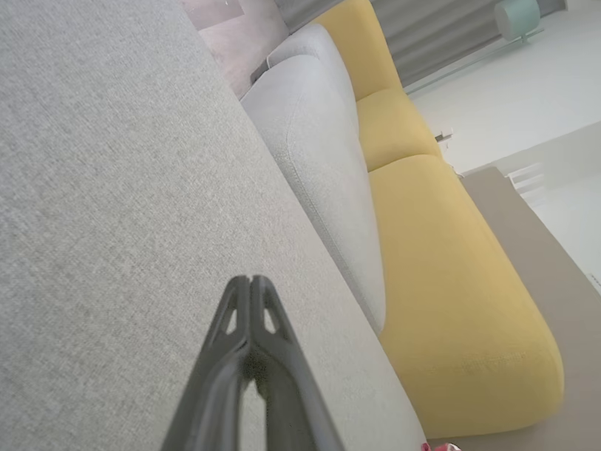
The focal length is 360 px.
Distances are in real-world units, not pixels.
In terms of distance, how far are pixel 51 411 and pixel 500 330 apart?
0.934 meters

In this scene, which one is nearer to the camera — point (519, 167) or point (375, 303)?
point (375, 303)

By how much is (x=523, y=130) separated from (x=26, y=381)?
2466mm

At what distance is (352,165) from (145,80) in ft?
2.896

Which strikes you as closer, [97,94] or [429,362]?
[97,94]

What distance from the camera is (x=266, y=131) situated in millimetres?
730

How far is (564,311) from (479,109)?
178.7 cm

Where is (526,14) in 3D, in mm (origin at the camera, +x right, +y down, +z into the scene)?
(1696, -1591, 3024)

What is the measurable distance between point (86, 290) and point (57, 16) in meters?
0.152

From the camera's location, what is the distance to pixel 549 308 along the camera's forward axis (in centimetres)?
120.8

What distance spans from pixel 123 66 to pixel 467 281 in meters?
0.995

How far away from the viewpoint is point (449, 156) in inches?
89.15

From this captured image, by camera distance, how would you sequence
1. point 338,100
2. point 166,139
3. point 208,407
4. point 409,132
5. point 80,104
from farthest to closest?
point 409,132
point 338,100
point 166,139
point 80,104
point 208,407

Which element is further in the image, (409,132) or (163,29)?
(409,132)

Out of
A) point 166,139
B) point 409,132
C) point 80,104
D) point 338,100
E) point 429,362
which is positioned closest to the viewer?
point 80,104

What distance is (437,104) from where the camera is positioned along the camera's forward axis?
2986mm

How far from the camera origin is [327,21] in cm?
273.9

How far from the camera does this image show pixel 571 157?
1995mm

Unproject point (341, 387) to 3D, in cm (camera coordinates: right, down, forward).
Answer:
(3.8, 15.2, 33.7)

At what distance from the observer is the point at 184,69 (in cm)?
29.8

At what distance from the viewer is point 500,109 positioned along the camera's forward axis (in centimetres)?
245.6

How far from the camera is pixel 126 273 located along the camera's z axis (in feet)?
0.526

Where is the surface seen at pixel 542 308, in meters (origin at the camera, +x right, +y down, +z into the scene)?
(0.761, 0.265, 1.215)
